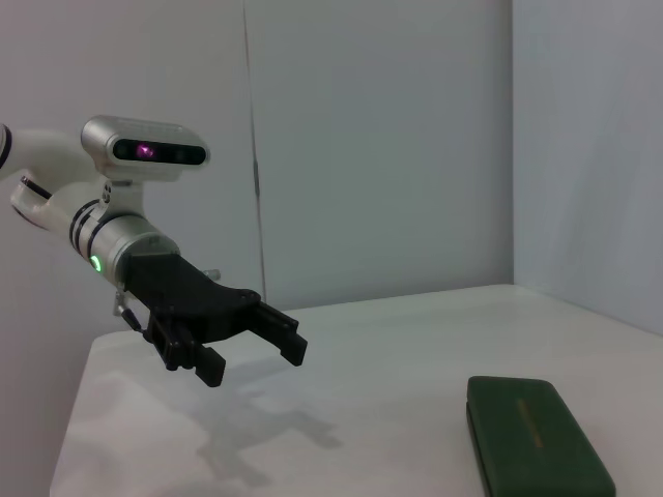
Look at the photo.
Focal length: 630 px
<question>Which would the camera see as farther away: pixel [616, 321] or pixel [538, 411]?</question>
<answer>Pixel [616, 321].</answer>
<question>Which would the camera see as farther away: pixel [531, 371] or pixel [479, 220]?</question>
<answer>Pixel [479, 220].</answer>
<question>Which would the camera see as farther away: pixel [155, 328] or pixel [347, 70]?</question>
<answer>Pixel [347, 70].</answer>
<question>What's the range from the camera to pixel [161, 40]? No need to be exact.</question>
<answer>752mm.</answer>
